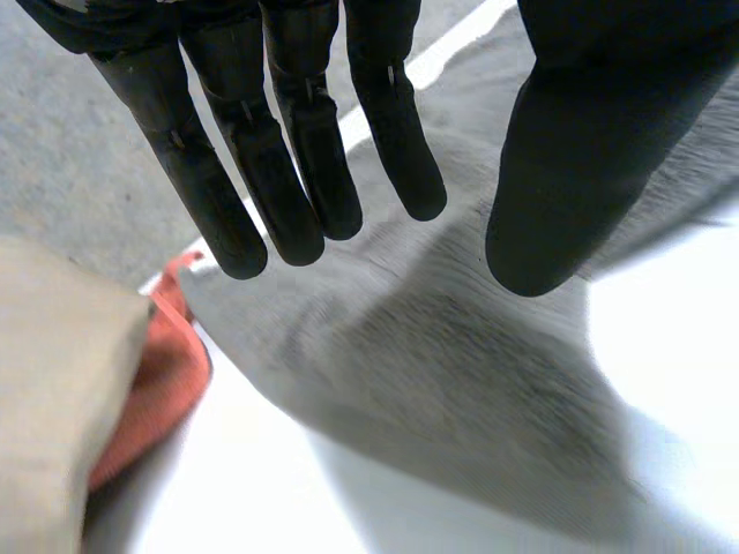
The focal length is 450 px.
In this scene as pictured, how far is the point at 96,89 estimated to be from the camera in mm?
564

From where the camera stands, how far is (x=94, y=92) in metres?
0.56

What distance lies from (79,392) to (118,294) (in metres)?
0.06

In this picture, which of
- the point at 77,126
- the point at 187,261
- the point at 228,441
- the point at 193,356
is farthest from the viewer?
the point at 77,126

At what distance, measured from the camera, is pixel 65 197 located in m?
0.57

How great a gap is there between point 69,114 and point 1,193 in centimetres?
12.4

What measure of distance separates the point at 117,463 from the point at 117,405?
0.132ft

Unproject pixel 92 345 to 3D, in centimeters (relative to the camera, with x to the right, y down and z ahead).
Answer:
(-13.8, 3.2, 22.4)

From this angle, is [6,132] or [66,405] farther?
[6,132]

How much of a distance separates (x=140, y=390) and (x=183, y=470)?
62 millimetres

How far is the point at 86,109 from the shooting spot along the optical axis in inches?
22.15

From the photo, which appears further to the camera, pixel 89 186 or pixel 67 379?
pixel 89 186

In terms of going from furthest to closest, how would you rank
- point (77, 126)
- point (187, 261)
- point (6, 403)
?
point (77, 126) > point (187, 261) > point (6, 403)

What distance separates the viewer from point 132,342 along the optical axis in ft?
0.77

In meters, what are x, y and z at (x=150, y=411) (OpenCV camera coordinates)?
(-0.126, 0.075, 0.258)

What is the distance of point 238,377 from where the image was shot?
10.74 inches

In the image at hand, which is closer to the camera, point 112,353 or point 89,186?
point 112,353

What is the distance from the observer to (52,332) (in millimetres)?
222

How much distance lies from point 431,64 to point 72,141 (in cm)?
48.7

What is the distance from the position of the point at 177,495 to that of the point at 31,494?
0.06 meters

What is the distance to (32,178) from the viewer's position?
1.812 ft

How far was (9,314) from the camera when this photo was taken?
22.8 cm

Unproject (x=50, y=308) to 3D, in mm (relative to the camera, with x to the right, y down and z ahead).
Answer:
(-166, 14, 233)
